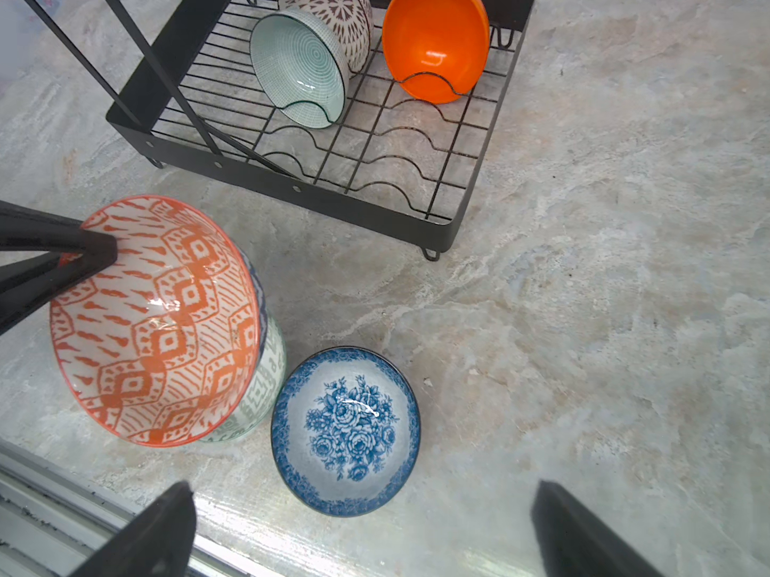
### From fingertips to the plain orange bowl at pixel (436, 16), what's the distance?
About 41.7 centimetres straight-line.

### Please report the distance between the fingertips and the blue-white floral bowl at pixel (344, 418).
About 23.5 centimetres from the blue-white floral bowl at pixel (344, 418).

